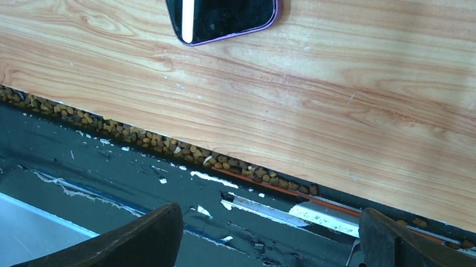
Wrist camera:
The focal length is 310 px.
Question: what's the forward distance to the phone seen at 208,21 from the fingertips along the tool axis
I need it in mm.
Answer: Approx. 103 millimetres

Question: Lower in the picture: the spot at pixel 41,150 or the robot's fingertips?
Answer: The robot's fingertips

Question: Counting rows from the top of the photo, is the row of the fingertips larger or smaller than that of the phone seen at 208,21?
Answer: Larger

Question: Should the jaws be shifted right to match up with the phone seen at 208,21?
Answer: No

